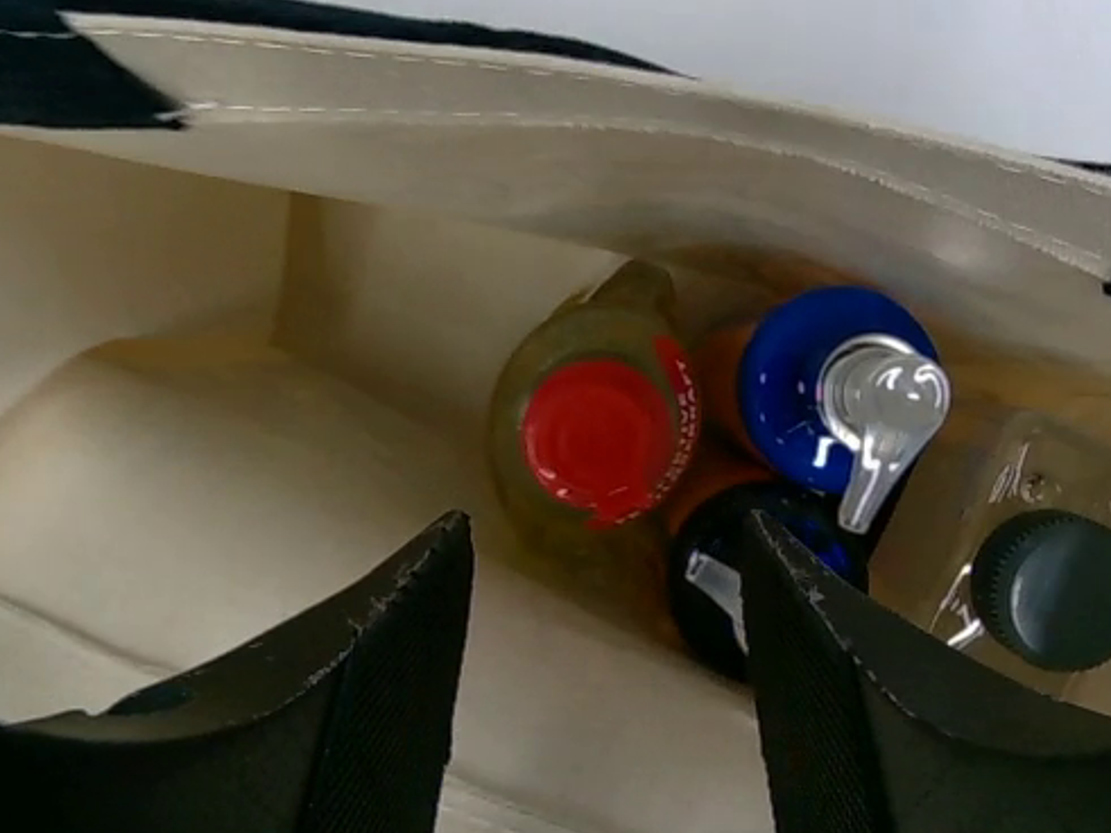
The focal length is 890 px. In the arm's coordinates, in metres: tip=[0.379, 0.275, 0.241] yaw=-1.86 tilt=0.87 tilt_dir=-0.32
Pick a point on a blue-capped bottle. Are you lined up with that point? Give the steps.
Blue-capped bottle: pixel (833, 388)
Spot straight below the gripper: (599, 505)
Offset right in the picture: about 0.056 m
Offset up in the picture: about 0.023 m
Picture right, in the arm's axes = (cos(yaw), sin(yaw)) = (cos(-1.86), sin(-1.86)) = (-0.285, -0.958)
Picture up, in the arm's axes = (-sin(yaw), cos(yaw)) = (0.958, -0.285)
Move = offset right * picture right + offset up * picture up = 0.056 * (-0.285, -0.958) + 0.023 * (0.958, -0.285) = (0.006, -0.060) m
Goal = tip + move = (0.379, 0.275) + (0.006, -0.060) = (0.385, 0.215) m
Length of the move = sqrt(0.006^2 + (-0.060)^2) = 0.060 m
Lined up (within 0.02 m)? 0.060 >= 0.02, so no
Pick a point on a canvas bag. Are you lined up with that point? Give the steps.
Canvas bag: pixel (286, 132)
Spot straight below the gripper: (599, 505)
Offset right in the picture: about -0.051 m
Offset up in the picture: about 0.063 m
Picture right, in the arm's axes = (cos(yaw), sin(yaw)) = (cos(-1.86), sin(-1.86)) = (-0.285, -0.958)
Picture up, in the arm's axes = (-sin(yaw), cos(yaw)) = (0.958, -0.285)
Move = offset right * picture right + offset up * picture up = -0.051 * (-0.285, -0.958) + 0.063 * (0.958, -0.285) = (0.075, 0.031) m
Goal = tip + move = (0.379, 0.275) + (0.075, 0.031) = (0.454, 0.306) m
Length of the move = sqrt(0.075^2 + 0.031^2) = 0.081 m
Lined up (within 0.02 m)? 0.081 >= 0.02, so no
